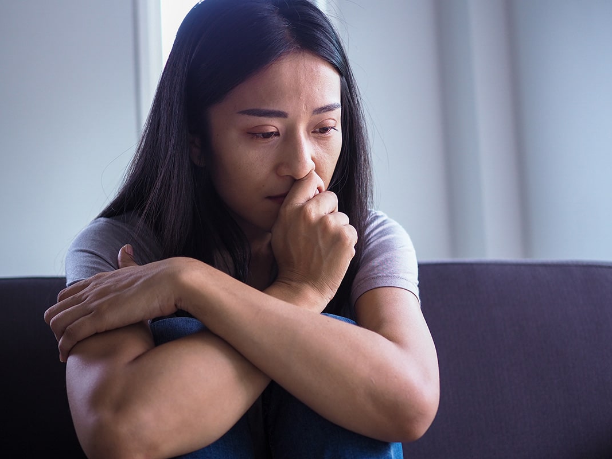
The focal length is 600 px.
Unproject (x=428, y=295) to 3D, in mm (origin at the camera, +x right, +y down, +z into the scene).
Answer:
(271, 147, 1323)

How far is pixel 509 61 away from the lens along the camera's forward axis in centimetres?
237

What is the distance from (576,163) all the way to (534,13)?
2.02 ft

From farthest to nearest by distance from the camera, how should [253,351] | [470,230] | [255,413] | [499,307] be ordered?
[470,230] → [499,307] → [255,413] → [253,351]

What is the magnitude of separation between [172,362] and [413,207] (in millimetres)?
1854

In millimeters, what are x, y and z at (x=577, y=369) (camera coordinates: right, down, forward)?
(585, 301, 1283)

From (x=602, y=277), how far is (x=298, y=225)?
2.76ft

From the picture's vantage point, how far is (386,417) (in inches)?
28.9

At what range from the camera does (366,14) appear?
2431mm

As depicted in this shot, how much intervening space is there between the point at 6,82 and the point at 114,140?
380 millimetres

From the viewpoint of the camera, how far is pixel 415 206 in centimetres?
245

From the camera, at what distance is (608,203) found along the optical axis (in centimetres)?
191

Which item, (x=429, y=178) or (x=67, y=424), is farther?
(x=429, y=178)

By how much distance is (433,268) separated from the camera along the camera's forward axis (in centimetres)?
136

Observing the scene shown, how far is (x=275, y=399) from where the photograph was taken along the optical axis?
33.6 inches

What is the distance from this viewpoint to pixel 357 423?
0.73 metres

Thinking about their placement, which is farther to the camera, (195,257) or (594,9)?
(594,9)

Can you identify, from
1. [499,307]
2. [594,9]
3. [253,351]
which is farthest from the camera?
[594,9]

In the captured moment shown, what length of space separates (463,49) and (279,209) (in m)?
1.67

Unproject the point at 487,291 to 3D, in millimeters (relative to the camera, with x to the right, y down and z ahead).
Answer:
(409, 139, 1339)

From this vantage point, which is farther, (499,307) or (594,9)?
(594,9)

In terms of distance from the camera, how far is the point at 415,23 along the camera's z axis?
2486 millimetres

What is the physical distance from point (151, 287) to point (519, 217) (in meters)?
1.90
